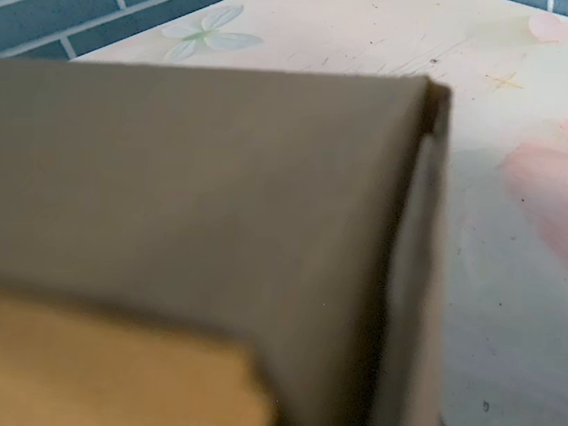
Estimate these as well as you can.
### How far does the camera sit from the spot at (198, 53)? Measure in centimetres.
I'd say 43.7 cm.

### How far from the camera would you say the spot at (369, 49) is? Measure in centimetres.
The spot at (369, 49) sits about 37.9 cm away.

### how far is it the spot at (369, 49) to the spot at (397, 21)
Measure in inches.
Just about 2.1 in.

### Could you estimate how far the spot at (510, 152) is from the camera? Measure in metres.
Depth: 0.255 m.

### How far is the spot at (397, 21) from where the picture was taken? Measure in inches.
Estimated at 15.9 in.

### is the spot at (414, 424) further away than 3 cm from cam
Yes.

